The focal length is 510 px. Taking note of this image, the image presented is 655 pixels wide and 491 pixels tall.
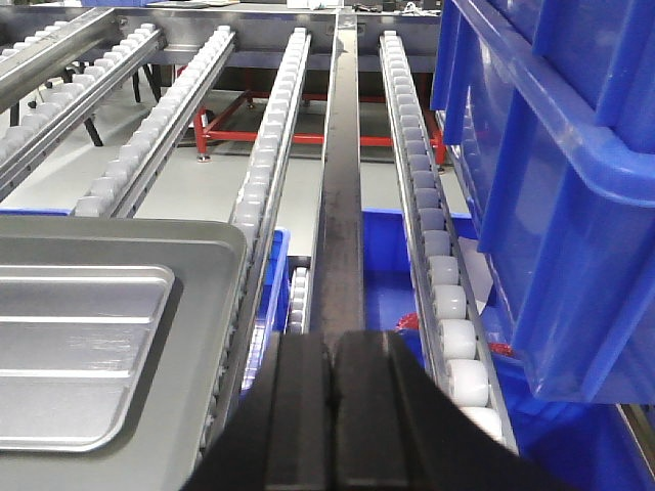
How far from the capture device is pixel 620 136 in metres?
0.208

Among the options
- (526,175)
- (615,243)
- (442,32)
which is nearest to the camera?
(615,243)

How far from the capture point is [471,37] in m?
0.470

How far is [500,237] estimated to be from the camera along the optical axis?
0.365 metres

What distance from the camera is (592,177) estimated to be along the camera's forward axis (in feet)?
0.646

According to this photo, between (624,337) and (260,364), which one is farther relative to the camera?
(624,337)

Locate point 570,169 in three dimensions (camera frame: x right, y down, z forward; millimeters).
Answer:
(114, -28, 238)

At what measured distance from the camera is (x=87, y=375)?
30.8cm

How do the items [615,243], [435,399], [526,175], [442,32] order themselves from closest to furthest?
[435,399]
[615,243]
[526,175]
[442,32]

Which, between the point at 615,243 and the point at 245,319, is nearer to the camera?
the point at 615,243

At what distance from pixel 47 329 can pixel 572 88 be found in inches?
13.77

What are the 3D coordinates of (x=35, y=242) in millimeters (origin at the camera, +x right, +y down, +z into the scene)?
(-228, 11, 401)

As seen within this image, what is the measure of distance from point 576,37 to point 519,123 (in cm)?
7.4

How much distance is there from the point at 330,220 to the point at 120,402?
231 millimetres

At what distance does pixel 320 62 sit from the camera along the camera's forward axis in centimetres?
100.8

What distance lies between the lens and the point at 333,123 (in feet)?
2.161

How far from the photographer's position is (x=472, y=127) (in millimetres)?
471

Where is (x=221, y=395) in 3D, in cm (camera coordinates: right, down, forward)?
(-6.7, 10.7, 32.5)

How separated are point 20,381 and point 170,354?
0.089 meters

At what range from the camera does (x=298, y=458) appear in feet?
0.240

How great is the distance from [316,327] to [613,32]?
0.788 ft

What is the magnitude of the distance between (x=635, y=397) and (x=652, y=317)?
0.222 ft

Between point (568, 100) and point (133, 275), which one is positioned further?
point (133, 275)
